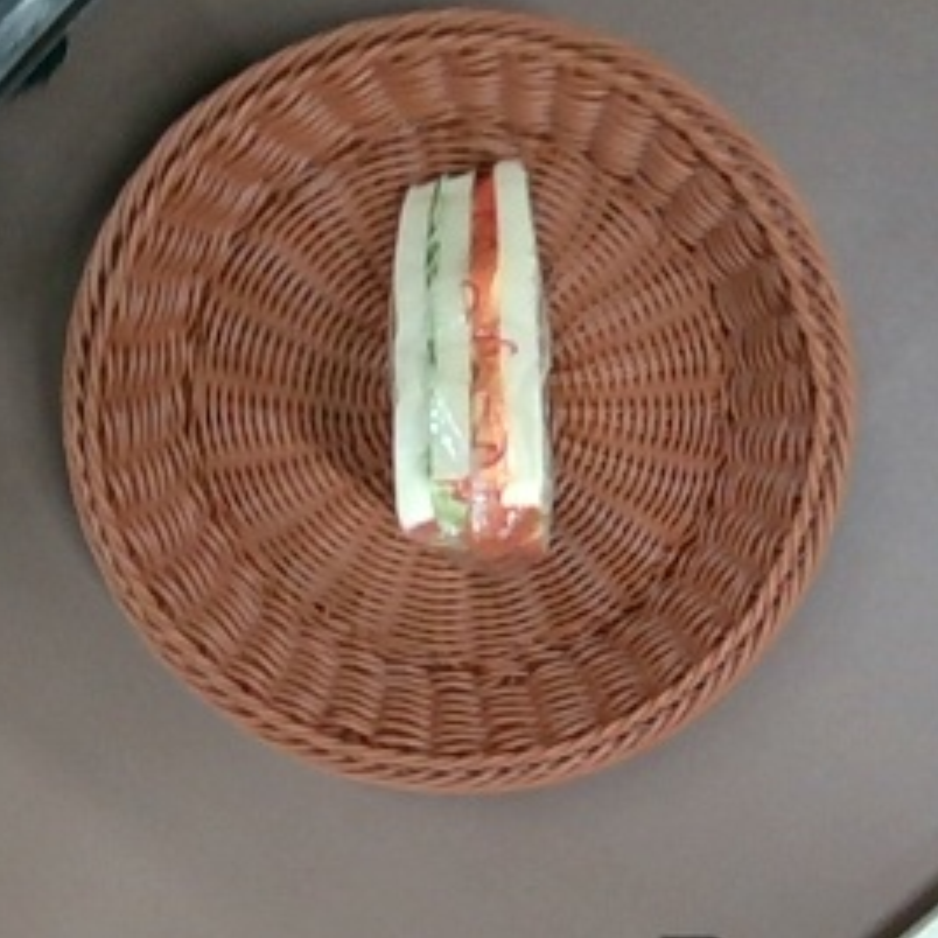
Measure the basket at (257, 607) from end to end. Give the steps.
Physical size ≈ 29.2 cm
Edges: (155, 143), (755, 653)
Size in the image = sqrt((755 - 155)^2 + (653 - 143)^2) = 787 px
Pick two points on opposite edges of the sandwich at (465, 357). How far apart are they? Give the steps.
Physical size ≈ 5.3 cm
Edges: (393, 357), (547, 357)
Size in the image = 547 - 393 = 154 px
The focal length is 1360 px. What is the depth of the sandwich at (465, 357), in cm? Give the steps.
Distance = focal length * physical size / size in the image = 1360 * 5.3 / 154 = 46.8 cm
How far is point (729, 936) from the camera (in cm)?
61.1
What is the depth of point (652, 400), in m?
0.54
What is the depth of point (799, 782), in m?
0.59
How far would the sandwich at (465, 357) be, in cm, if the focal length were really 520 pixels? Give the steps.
Distance = focal length * physical size / size in the image = 520 * 5.3 / 154 = 17.9 cm
